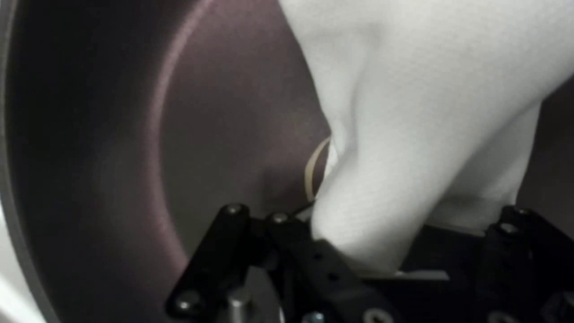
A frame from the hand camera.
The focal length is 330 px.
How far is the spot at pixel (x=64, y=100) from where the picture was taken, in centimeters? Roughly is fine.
Around 17 centimeters.

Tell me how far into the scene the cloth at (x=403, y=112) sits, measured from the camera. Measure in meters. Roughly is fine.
Close to 0.10 meters.

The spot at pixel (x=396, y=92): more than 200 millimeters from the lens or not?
no

